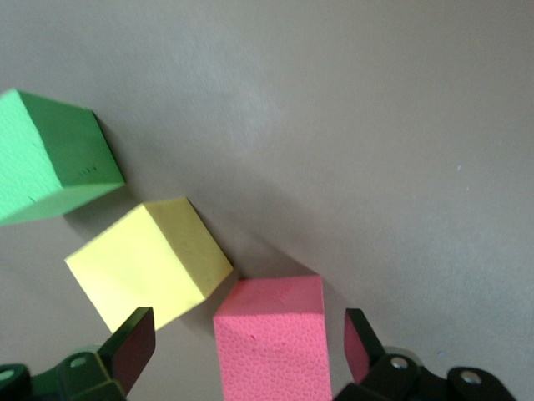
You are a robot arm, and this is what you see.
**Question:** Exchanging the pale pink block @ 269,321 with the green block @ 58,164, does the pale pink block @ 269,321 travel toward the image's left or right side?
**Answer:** Left

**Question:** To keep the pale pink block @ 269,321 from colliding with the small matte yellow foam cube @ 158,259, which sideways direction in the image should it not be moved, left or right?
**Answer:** Left

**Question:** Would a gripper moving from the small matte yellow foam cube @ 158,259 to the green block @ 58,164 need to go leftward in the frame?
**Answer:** Yes

